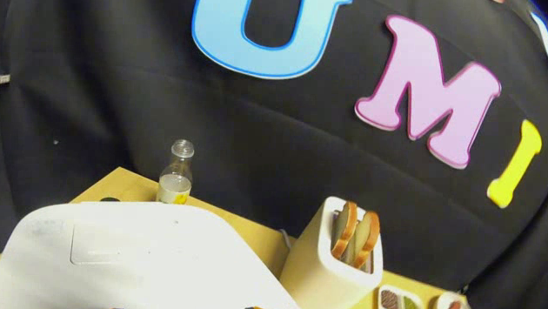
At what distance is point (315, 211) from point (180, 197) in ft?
1.159

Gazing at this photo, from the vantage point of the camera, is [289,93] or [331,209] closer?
[331,209]

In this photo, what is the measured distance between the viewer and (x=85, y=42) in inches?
20.34

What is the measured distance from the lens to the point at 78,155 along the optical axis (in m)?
0.646

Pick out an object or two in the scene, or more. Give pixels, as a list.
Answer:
- white rice cooker [143, 263]

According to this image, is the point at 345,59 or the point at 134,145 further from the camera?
the point at 134,145

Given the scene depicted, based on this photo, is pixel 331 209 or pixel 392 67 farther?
pixel 392 67

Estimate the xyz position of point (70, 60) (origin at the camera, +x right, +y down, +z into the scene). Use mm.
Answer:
(-482, -298, 532)

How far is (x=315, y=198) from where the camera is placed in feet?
2.228

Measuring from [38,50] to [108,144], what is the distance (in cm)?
37.1

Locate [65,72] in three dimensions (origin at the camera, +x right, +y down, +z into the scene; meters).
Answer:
(-0.505, -0.267, 0.542)

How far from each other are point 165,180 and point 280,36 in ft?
1.340

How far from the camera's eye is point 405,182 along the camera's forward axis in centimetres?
64.9

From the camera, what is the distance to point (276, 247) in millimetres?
593

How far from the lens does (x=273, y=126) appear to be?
24.22 inches

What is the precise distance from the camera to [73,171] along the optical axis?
66.7cm

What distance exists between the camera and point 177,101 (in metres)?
0.592

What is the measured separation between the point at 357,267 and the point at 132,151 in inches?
23.31
